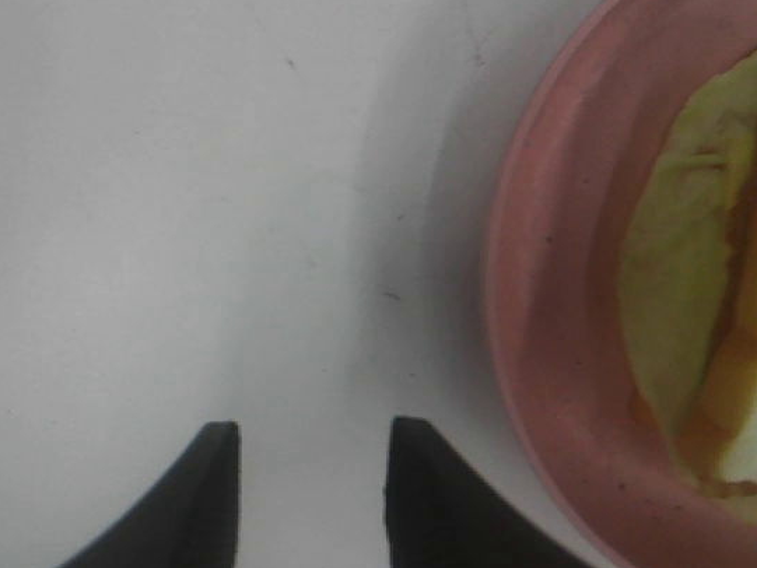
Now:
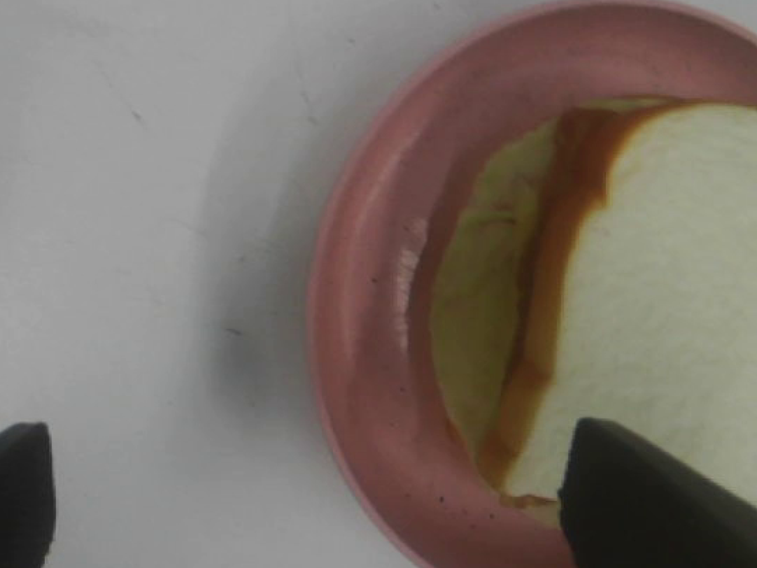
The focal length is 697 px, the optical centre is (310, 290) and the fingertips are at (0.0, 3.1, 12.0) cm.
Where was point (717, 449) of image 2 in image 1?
out of view
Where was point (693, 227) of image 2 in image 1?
out of view
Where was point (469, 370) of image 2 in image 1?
[666, 340]
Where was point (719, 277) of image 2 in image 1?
out of view
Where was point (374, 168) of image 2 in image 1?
[556, 110]
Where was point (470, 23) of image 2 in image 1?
out of view
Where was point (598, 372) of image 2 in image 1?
out of view
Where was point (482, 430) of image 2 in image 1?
[681, 407]
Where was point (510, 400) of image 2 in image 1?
[717, 373]
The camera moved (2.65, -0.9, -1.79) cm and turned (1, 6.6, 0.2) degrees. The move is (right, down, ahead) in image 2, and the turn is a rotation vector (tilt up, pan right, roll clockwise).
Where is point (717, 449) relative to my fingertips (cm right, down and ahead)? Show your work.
Match in image 1: out of view, so can't triangulate
Depth ≈ 21.7 cm
Right of the camera ≈ 12.5 cm
Down from the camera ≈ 4.9 cm
Offset = (right, down, depth) - fingertips = (12.5, 4.9, 21.7) - (0.0, 3.1, 12.0) = (12.5, 1.8, 9.7) cm
Is that point where the fingertips would close? no
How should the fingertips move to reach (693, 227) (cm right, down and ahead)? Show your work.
Match in image 1: out of view, so can't triangulate
Depth ≈ 21.4 cm
Right of the camera ≈ 11.6 cm
Down from the camera ≈ -1.9 cm
Offset = (right, down, depth) - fingertips = (11.6, -1.9, 21.4) - (0.0, 3.1, 12.0) = (11.6, -5.0, 9.4) cm
Is that point where the fingertips would close? no
